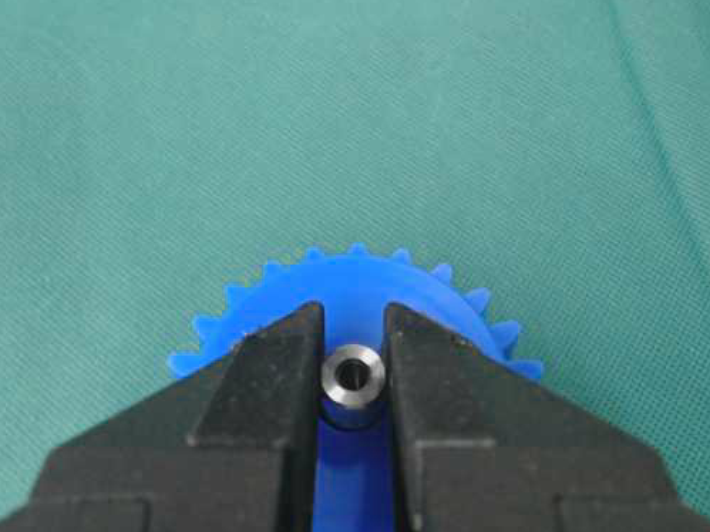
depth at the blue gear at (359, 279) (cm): 17.4
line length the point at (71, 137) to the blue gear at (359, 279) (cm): 11.4
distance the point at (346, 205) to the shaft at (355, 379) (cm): 10.0
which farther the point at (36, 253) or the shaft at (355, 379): point at (36, 253)
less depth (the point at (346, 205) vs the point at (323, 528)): point at (323, 528)
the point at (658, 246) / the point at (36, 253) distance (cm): 15.5
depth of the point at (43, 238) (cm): 23.5
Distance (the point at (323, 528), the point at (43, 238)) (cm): 12.2
